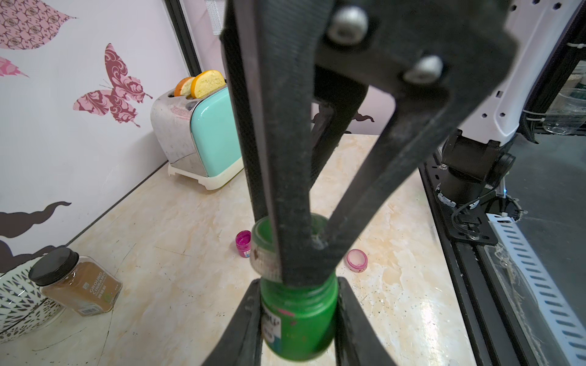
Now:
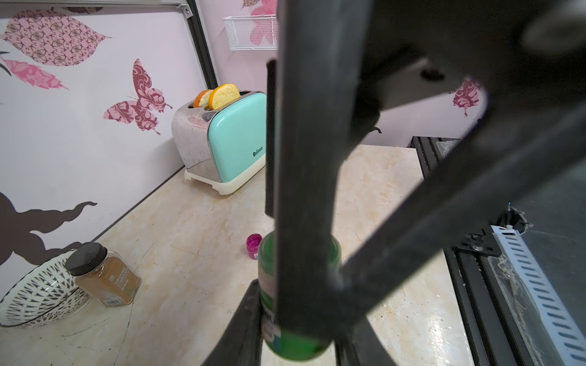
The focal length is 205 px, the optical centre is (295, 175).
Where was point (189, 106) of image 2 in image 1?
[170, 95]
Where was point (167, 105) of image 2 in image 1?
[146, 95]
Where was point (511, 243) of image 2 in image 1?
[507, 231]
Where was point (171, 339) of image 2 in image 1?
[155, 348]
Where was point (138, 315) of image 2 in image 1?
[118, 323]
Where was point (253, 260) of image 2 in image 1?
[244, 259]
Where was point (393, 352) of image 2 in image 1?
[392, 349]
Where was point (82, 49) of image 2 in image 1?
[42, 31]
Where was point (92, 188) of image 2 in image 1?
[63, 187]
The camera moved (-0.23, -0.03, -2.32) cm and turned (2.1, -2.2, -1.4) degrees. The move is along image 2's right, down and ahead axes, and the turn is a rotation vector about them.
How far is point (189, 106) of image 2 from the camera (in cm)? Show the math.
Same point in image 1: (170, 95)
Lens distortion: small
Without the rotation = (170, 95) rotated by (-2.1, 2.2, 1.4) degrees = (184, 102)
Parallax in x = 184 - 189 = -5 px, too small to triangulate
Depth ≈ 51.8 cm
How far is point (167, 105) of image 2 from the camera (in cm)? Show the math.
Same point in image 1: (146, 95)
Lens distortion: small
Without the rotation = (146, 95) rotated by (-2.1, 2.2, 1.4) degrees = (161, 102)
Parallax in x = 161 - 167 = -6 px, too small to triangulate
Depth ≈ 64.3 cm
